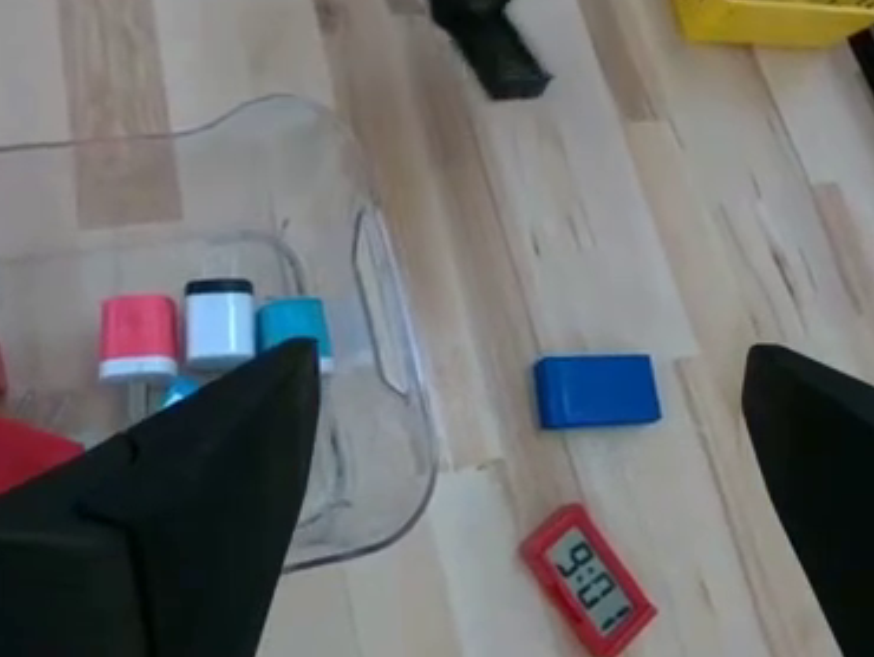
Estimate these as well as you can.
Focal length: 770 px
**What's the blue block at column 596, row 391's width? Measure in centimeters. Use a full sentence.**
To fit around the blue block at column 596, row 391, the fingers should spread 3.8 centimeters.

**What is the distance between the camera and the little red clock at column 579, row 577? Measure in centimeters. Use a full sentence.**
In camera coordinates, the little red clock at column 579, row 577 has a depth of 35.6 centimeters.

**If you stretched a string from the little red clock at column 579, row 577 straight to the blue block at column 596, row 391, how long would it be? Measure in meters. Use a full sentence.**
From the little red clock at column 579, row 577 to the blue block at column 596, row 391 it is 0.089 meters.

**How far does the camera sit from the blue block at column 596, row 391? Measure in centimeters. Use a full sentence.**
The blue block at column 596, row 391 lies at roughly 38.9 centimeters from the camera.

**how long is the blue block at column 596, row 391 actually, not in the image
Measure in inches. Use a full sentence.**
The object referred to as the blue block at column 596, row 391 is roughly 2.6 inches long.

